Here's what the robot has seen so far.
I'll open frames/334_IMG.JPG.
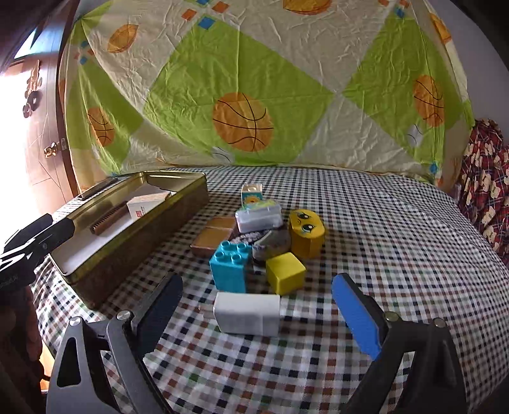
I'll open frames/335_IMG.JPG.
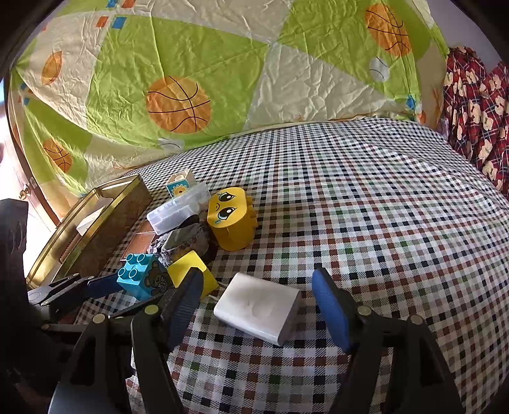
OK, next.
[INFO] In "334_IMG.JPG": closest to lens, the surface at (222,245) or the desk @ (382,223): surface at (222,245)
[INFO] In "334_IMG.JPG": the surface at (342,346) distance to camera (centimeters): 12.3
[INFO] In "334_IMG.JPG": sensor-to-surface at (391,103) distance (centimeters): 35.4
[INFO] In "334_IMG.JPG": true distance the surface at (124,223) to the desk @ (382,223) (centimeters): 43.7
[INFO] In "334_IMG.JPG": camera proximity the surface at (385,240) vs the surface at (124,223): surface at (385,240)
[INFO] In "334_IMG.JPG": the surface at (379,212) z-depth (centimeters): 30.3
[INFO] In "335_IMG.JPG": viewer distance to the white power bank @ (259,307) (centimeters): 11.1
